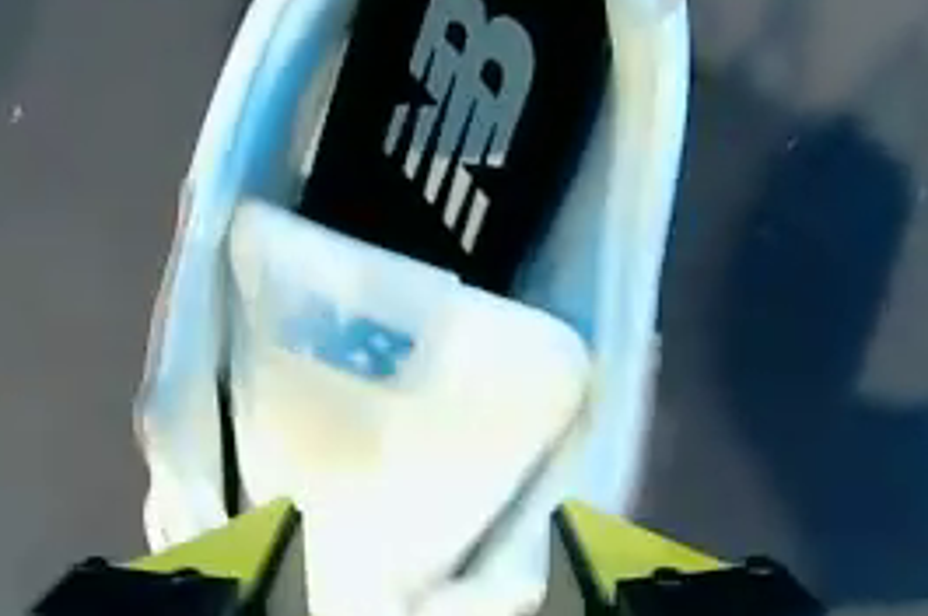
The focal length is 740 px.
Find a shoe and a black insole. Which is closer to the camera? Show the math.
Shoe: at (404, 330), depth ~ 12.4 cm
Black insole: at (474, 75), depth ~ 16.7 cm
Depths: 12.4 < 16.7
Closer to the camera: shoe
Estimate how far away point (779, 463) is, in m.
0.22
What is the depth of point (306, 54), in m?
0.14
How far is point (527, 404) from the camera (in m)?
0.12
